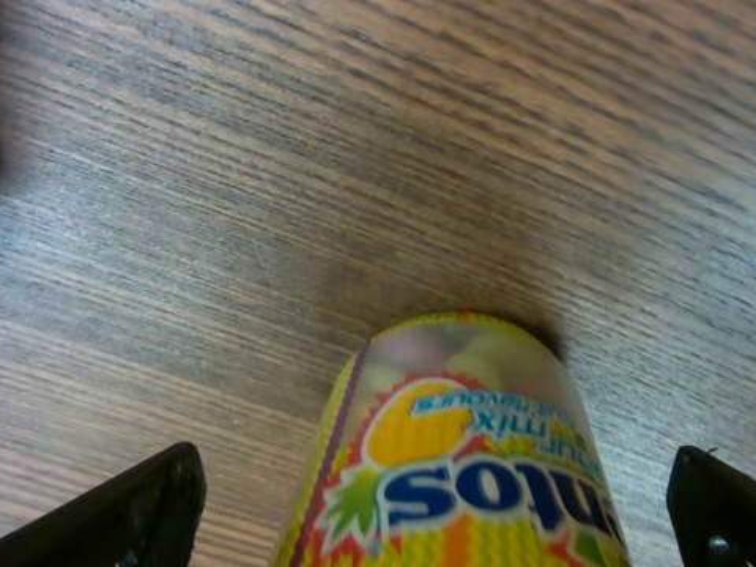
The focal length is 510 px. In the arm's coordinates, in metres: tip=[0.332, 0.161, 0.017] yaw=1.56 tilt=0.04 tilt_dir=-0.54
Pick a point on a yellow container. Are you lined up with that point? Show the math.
Yellow container: at (457, 479)
Going straight down, the gripper lands at: (438, 371)
Error right in the picture: about 0.003 m
Error up in the picture: about 0.018 m (measured in the arm's xy plane; from this camera angle, the point appears below the landing spot)
Picture right, in the arm's axes = (cos(yaw), sin(yaw)) = (cos(1.56), sin(1.56)) = (0.011, 1.000)
Picture up, in the arm's axes = (-sin(yaw), cos(yaw)) = (-1.000, 0.011)
Move = error right * picture right + error up * picture up = 0.003 * (0.011, 1.000) + 0.018 * (-1.000, 0.011) = (-0.018, 0.003) m
New position = tip + move = (0.332, 0.161) + (-0.018, 0.003) = (0.314, 0.164) m
Distance to move = sqrt((-0.018)^2 + 0.003^2) = 0.018 m
Lined up (within 0.02 m)? 0.018 < 0.02, so yes
